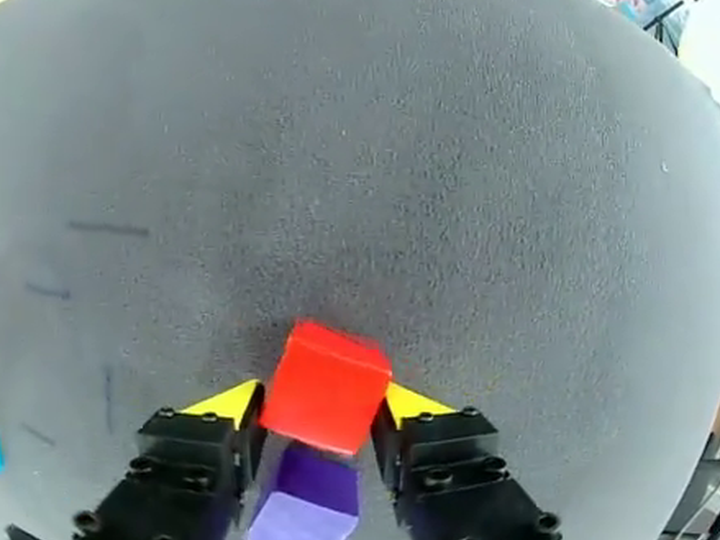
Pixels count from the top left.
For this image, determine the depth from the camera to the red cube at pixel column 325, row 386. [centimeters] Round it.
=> Around 9 cm.
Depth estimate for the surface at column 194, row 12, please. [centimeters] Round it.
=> It's about 11 cm away.
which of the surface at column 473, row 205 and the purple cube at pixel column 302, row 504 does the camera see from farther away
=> The surface at column 473, row 205, it's more distant.
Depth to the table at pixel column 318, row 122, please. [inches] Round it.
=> 5 in or so.
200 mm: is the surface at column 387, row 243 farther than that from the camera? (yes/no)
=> No
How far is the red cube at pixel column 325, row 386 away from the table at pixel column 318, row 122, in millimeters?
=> approx 90 mm
